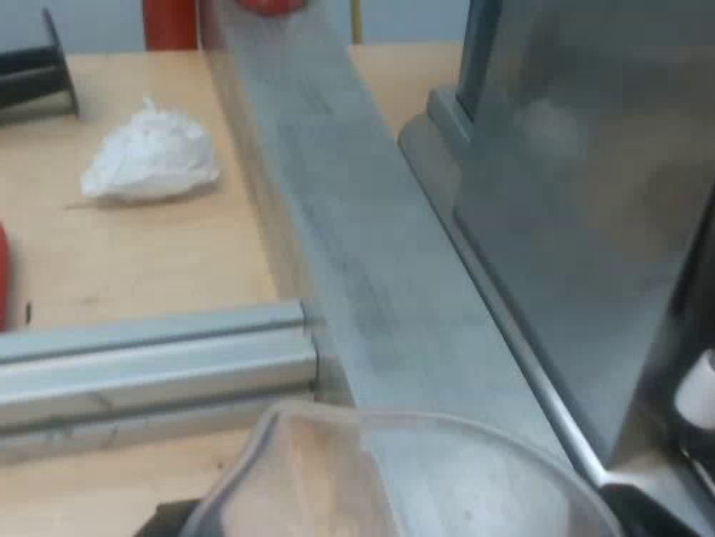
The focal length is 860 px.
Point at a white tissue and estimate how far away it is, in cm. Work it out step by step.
Location: (156, 157)
Edge pixels: (100, 148), (211, 148)
Size in pixels = 211 - 100 = 111 px
Real size: about 4.6 cm
Depth = focal length * real size / size in pixels = 860 * 4.6 / 111 = 35.6 cm
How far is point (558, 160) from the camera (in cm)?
23.4
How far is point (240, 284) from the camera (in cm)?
33.7
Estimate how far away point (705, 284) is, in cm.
19.1
